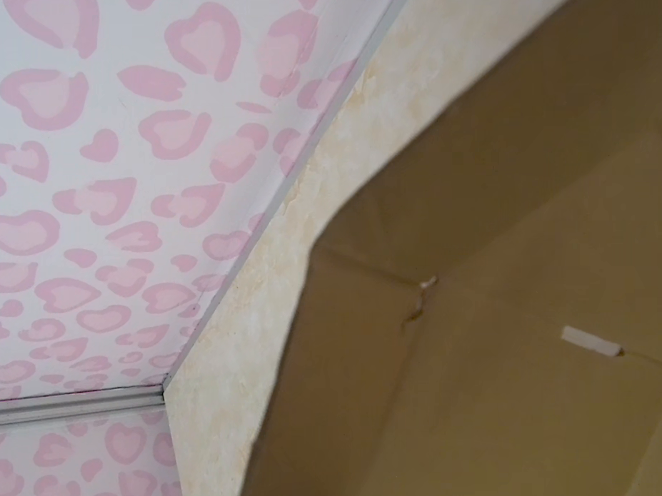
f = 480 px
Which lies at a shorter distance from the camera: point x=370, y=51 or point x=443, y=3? Point x=443, y=3 is closer.
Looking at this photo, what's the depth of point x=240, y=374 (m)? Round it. Its depth is about 0.57 meters.
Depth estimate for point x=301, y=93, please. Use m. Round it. It's roughly 0.46 meters from the lens.
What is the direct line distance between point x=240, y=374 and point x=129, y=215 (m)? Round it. I get 0.22 meters.
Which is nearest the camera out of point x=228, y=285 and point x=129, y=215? Point x=129, y=215 is closer.
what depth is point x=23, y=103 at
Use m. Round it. Estimated at 0.36 meters.
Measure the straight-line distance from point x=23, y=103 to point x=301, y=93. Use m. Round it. roughly 0.24 meters
